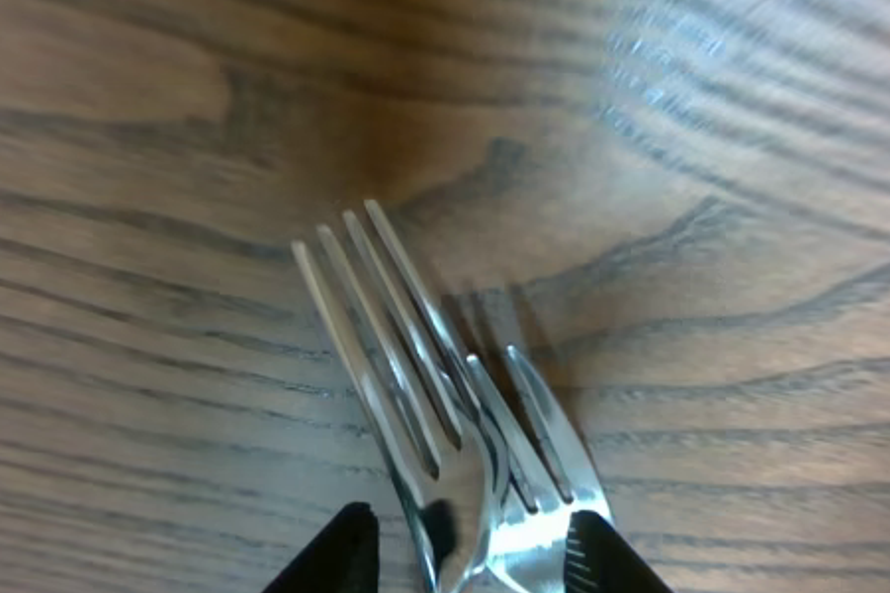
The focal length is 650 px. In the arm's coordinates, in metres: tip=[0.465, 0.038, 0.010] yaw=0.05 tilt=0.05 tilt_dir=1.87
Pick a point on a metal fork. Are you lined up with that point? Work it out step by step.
Metal fork: at (408, 378)
Going straight down, the gripper lands at: (471, 478)
Offset right in the image ≈ -0.009 m
Offset up in the image ≈ 0.018 m
Image right, in the arm's axes = (cos(yaw), sin(yaw)) = (cos(0.05), sin(0.05)) = (0.999, 0.050)
Image up, in the arm's axes = (-sin(yaw), cos(yaw)) = (-0.050, 0.999)
Move = offset right * image right + offset up * image up = -0.009 * (0.999, 0.050) + 0.018 * (-0.050, 0.999) = (-0.010, 0.018) m
New position = tip + move = (0.465, 0.038) + (-0.010, 0.018) = (0.455, 0.056) m
Length of the move = sqrt((-0.010)^2 + 0.018^2) = 0.021 m
Lined up (within 0.02 m)? 0.021 >= 0.02, so no
